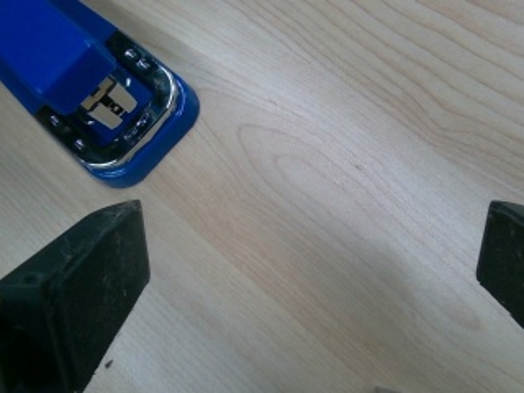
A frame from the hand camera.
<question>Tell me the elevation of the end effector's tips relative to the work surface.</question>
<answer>0.036 m</answer>
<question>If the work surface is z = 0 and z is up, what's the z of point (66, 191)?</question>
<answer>0.000 m</answer>
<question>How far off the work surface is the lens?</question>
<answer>0.148 m</answer>
